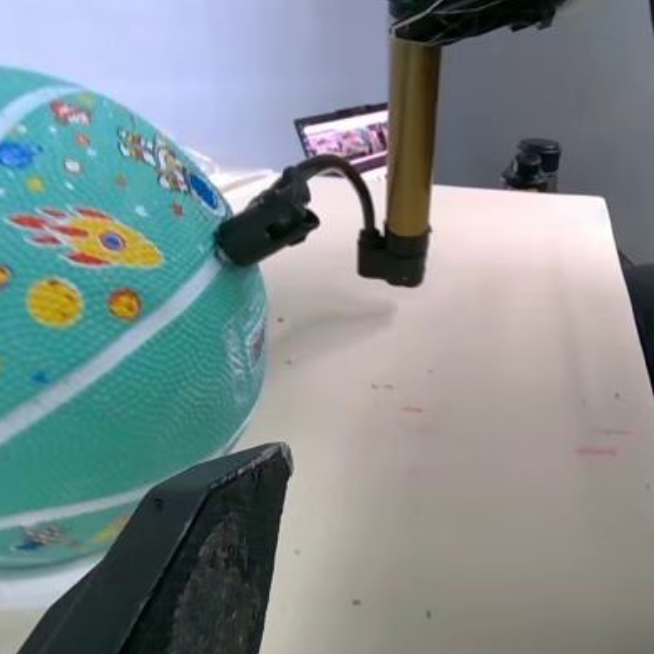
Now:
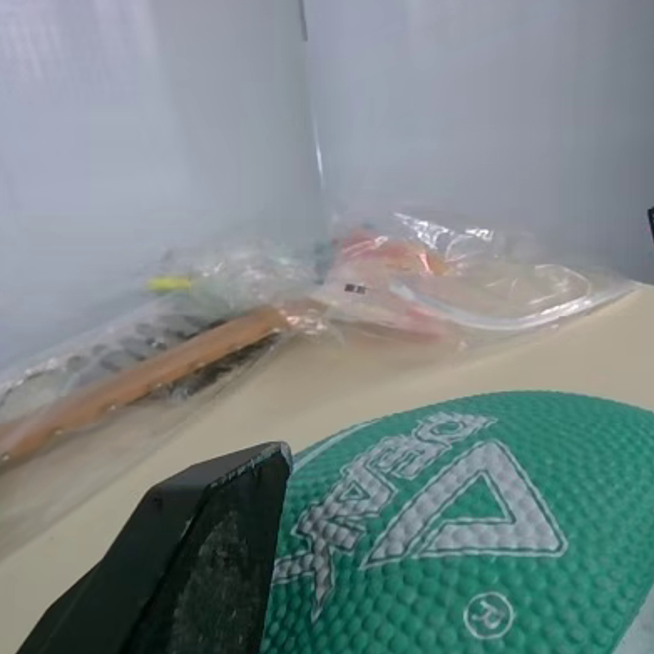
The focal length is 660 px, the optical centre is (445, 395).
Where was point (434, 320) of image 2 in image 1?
hidden
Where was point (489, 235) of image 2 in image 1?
hidden
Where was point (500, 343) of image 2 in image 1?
hidden
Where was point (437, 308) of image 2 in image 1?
hidden
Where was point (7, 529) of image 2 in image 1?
out of view
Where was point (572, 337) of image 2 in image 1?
hidden
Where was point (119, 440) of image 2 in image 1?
out of view
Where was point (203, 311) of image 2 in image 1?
out of view
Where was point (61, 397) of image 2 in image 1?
out of view
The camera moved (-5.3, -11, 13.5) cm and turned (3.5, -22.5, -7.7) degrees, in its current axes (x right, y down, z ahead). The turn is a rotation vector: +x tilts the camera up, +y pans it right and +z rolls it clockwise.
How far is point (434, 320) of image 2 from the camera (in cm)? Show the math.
Same point in image 1: hidden, so can't triangulate
Estimated depth ≈ 50.8 cm
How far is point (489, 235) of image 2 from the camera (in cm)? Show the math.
Same point in image 1: hidden, so can't triangulate
Estimated depth ≈ 63.1 cm
